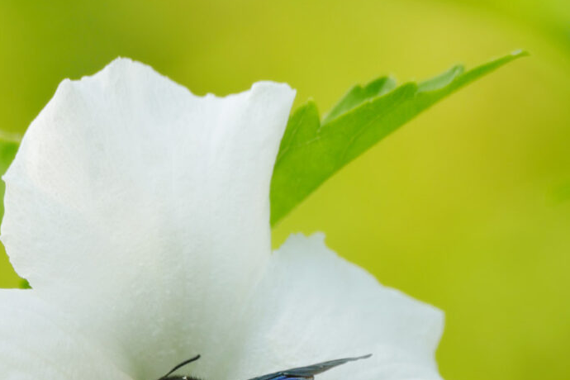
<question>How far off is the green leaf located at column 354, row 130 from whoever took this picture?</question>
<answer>23.8 cm</answer>
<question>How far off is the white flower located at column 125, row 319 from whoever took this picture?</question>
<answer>22.7 cm</answer>
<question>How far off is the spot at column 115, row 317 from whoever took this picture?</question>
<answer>22.4 cm</answer>
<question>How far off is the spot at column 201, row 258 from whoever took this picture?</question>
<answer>22.7 cm</answer>
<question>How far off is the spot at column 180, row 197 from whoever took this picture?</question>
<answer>22.1 cm</answer>
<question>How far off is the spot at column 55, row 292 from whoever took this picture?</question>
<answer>21.3 cm</answer>
